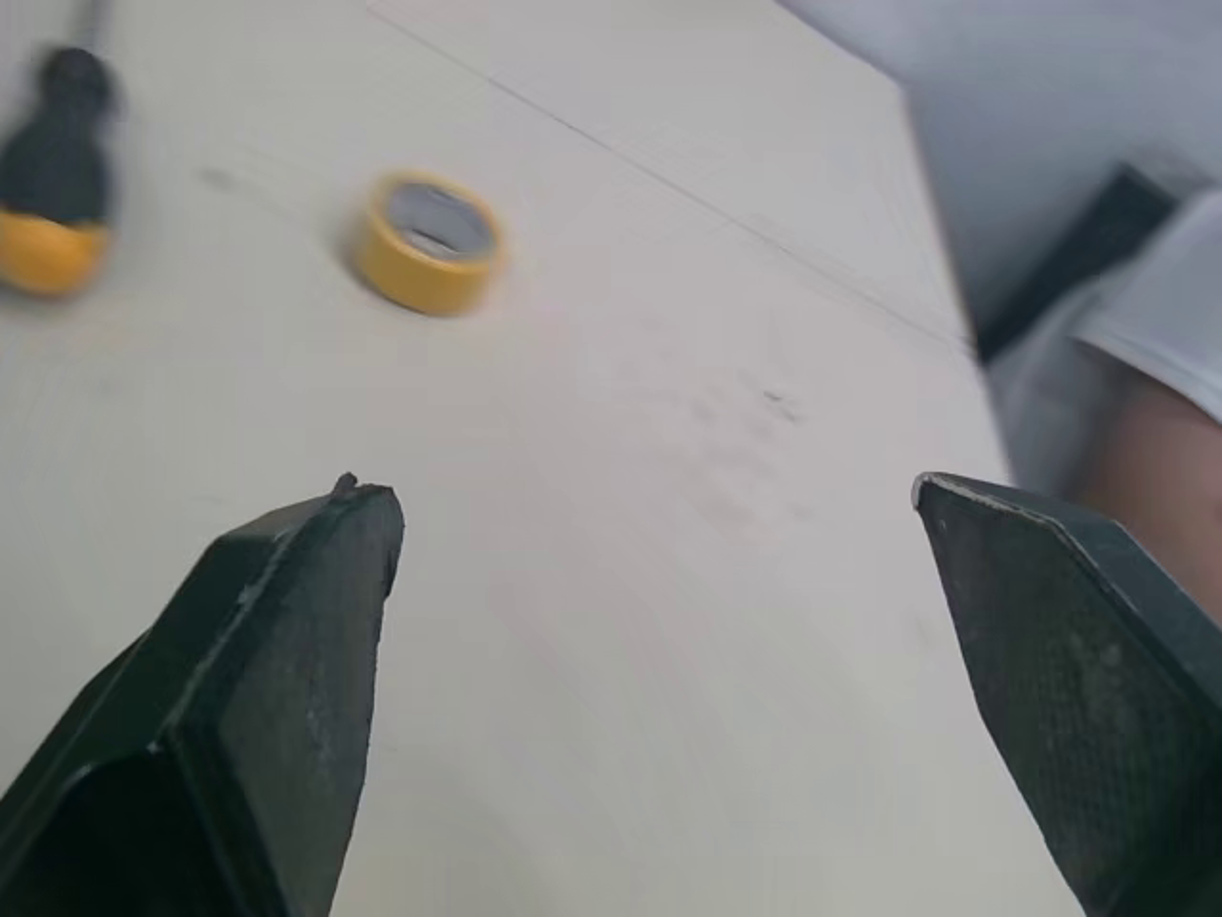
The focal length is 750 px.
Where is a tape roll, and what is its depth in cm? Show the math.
Pixel: (430, 237)
Edge pixels: (365, 221), (494, 270)
Size in the image = sqrt((494 - 365)**2 + (270 - 221)**2) = 138 px
Physical size ~ 3.9 cm
Distance from the camera = focal length * physical size / size in the image = 750 * 3.9 / 138 = 21.2 cm
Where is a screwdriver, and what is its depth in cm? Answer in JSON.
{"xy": [52, 163], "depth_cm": 17.6}
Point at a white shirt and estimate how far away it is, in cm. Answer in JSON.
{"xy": [1148, 316], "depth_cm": 49.3}
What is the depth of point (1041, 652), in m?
0.072
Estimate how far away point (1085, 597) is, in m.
0.066
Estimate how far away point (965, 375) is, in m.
0.373
